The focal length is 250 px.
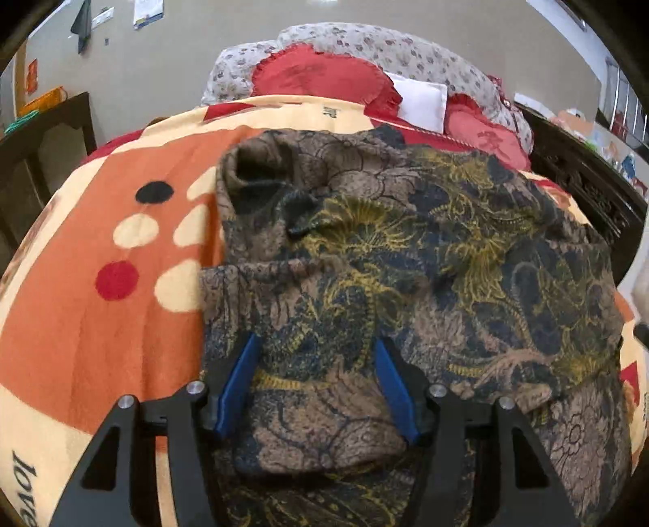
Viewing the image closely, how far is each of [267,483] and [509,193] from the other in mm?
276

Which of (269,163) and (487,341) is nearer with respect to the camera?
(487,341)

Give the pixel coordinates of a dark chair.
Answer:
(45,150)

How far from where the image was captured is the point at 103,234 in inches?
5.11

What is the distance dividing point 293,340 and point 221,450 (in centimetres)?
6.1

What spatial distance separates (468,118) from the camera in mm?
605

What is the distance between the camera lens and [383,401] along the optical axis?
100mm

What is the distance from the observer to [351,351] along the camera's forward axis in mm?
115

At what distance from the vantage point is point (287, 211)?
154 millimetres

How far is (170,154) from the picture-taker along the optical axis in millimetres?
188

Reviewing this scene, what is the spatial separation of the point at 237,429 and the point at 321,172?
0.16m

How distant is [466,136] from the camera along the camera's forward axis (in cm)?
60.2

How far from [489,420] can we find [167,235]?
0.618 feet

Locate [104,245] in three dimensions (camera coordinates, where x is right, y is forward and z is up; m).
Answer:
(-0.145, 0.125, 0.022)

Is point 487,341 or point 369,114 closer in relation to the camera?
point 487,341

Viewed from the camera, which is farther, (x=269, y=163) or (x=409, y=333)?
(x=269, y=163)

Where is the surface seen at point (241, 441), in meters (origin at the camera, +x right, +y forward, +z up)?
(-0.029, 0.079, -0.065)

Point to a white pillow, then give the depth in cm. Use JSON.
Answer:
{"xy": [422, 101], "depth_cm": 54.9}

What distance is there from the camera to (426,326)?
12.6cm
